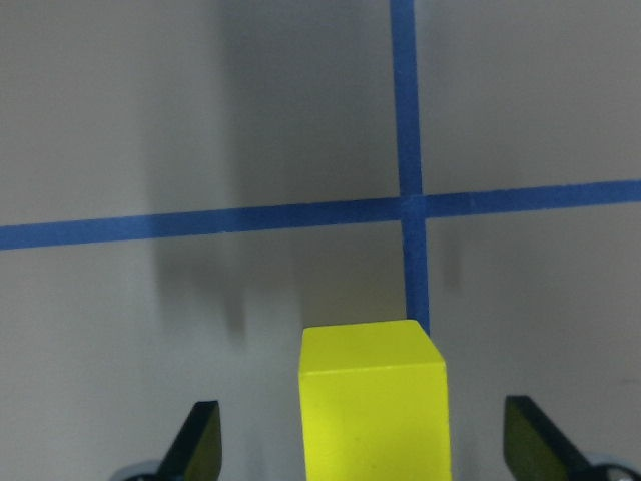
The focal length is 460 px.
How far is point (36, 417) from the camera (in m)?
0.20
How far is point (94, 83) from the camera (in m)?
0.19
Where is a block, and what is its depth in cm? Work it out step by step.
Pixel: (373, 380)
Endpoints: (301, 405), (447, 399)
Size in pixels = √((447 − 301)² + (405 − 399)²) = 146 px
True size ≈ 4.9 cm
Depth = focal length × true size / size in pixels = 460 × 4.9 / 146 = 15.4 cm
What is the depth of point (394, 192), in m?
0.20
